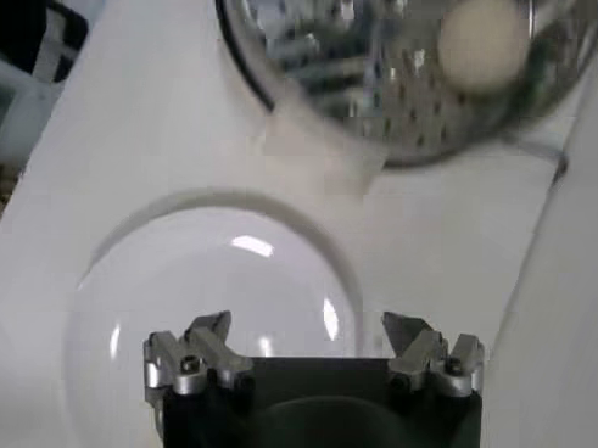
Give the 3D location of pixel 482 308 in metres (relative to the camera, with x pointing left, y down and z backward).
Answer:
(-0.235, 0.108, -0.514)

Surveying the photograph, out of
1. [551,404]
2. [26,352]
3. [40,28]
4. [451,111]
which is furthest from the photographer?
[40,28]

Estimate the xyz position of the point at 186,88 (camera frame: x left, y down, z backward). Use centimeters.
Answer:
(12.8, -15.5, -45.1)

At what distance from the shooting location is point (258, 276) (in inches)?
17.92

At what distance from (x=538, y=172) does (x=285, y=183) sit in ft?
1.116

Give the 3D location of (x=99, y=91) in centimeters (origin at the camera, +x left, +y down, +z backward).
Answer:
(22.1, -14.6, -43.4)

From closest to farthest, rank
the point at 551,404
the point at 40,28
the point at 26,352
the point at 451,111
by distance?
the point at 451,111 → the point at 26,352 → the point at 551,404 → the point at 40,28

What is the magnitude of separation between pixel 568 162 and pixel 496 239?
0.476 ft

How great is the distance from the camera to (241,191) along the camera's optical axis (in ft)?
1.509

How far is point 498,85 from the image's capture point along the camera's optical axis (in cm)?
32.3

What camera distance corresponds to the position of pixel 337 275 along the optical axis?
0.480 metres

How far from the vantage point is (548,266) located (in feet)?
1.649

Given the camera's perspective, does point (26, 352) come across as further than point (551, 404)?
No

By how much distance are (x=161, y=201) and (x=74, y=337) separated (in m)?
0.167

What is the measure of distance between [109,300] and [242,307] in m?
0.143

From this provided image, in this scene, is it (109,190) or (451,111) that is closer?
(451,111)

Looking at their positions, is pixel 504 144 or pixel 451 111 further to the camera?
pixel 504 144

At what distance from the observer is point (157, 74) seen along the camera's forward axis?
44.6 cm

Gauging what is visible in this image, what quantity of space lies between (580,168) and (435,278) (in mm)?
234

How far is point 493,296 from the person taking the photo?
518mm

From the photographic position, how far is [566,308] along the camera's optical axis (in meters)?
0.487

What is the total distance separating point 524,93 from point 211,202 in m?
0.318

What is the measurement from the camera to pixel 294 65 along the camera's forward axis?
32.1 centimetres
